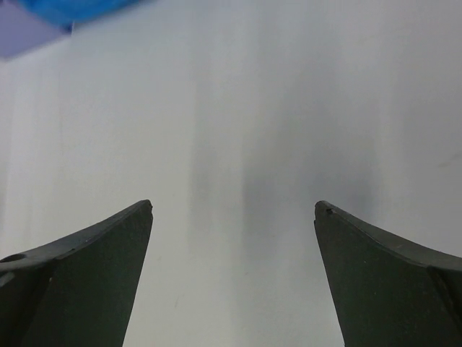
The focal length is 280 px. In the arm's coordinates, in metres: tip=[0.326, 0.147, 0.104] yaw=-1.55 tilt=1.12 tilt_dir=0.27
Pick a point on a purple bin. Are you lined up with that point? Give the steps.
Purple bin: at (23, 32)
Going straight down, the gripper lands at: (277, 208)
Offset right in the image ≈ -0.349 m
Offset up in the image ≈ 0.252 m
Image right, in the arm's axes = (cos(yaw), sin(yaw)) = (cos(-1.55), sin(-1.55)) = (0.021, -1.000)
Image up, in the arm's axes = (-sin(yaw), cos(yaw)) = (1.000, 0.021)
Move = offset right × image right + offset up × image up = -0.349 × (0.021, -1.000) + 0.252 × (1.000, 0.021) = (0.245, 0.354) m
Target = tip + move = (0.326, 0.147) + (0.245, 0.354) = (0.571, 0.501) m
Distance to move = √(0.245² + 0.354²) = 0.431 m
Lined up (within 0.02 m)? 0.431 ≥ 0.02, so no
